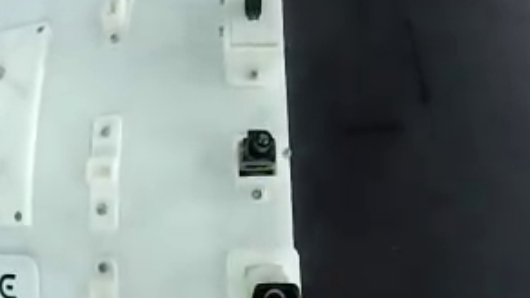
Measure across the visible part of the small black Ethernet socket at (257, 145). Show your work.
Real span ≈ 2.0 cm
Endpoints: (257, 129), (257, 175)
Span in the image = 175 - 129 = 46 px
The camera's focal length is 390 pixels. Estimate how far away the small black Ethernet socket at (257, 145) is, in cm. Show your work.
Depth = focal length × real span / span in the image = 390 × 2.0 / 46 = 17.0 cm
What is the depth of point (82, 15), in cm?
18.5
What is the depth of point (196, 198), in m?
0.18
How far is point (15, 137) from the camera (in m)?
0.17
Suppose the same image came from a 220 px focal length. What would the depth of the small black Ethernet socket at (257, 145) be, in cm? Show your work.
Depth = focal length × real span / span in the image = 220 × 2.0 / 46 = 9.6 cm
